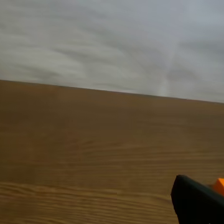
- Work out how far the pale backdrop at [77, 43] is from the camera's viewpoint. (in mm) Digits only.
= 572
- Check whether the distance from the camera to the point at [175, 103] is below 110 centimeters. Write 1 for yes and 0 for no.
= 1
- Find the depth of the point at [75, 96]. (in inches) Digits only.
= 22.8
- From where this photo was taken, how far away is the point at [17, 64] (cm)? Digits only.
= 57.3
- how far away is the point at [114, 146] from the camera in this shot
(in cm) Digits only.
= 41.3
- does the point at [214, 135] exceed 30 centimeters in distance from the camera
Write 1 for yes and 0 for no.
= 1
